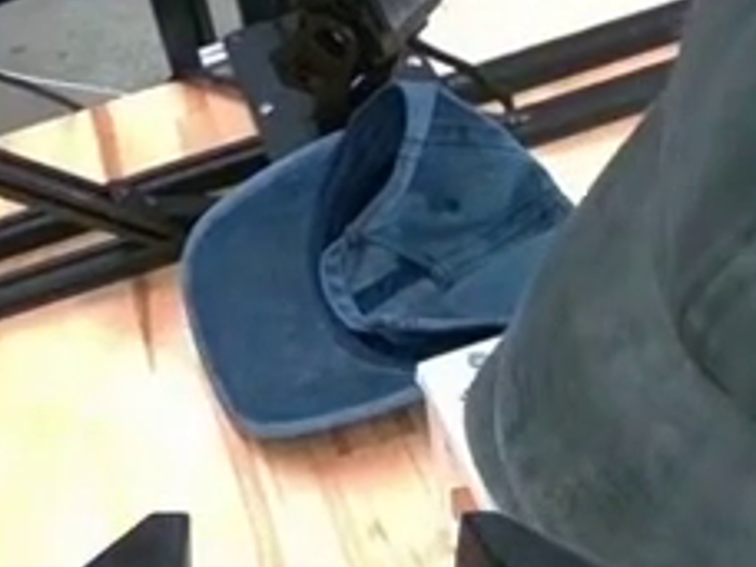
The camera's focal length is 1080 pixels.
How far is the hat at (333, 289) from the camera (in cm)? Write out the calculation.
Actual span ≈ 22.7 cm
Opposite edges: (211, 377), (524, 153)
Apparent span = √((524 − 211)² + (377 − 153)²) = 385 px
Distance from the camera = focal length × actual span ÷ apparent span = 1080 × 22.7 ÷ 385 = 63.7 cm
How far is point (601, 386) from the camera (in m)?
0.321
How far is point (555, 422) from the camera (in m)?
0.331
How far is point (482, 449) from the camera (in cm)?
35.5
